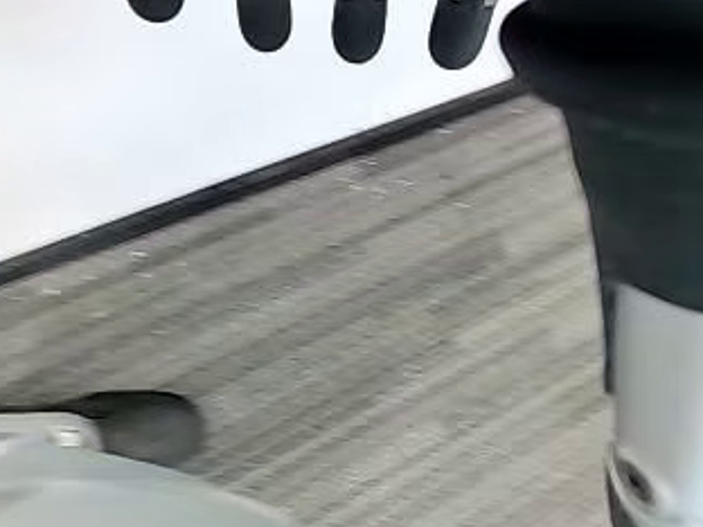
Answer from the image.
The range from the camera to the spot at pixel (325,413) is 57cm.
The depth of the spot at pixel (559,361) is 65cm.
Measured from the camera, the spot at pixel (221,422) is 55cm away.
